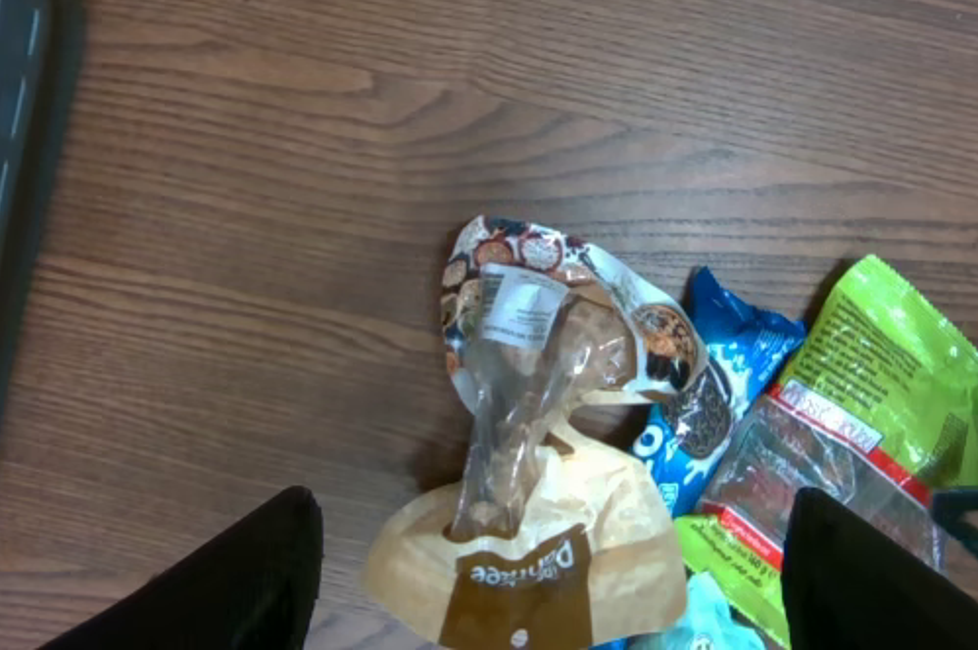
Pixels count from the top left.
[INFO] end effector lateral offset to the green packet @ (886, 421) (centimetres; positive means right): 16.3
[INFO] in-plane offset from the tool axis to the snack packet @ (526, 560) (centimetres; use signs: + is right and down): (-0.8, 16.3)
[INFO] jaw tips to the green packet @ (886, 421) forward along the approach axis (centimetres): 17.4
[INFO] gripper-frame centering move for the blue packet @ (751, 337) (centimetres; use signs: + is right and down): (9.8, 7.5)
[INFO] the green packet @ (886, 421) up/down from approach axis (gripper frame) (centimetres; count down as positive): 11.2
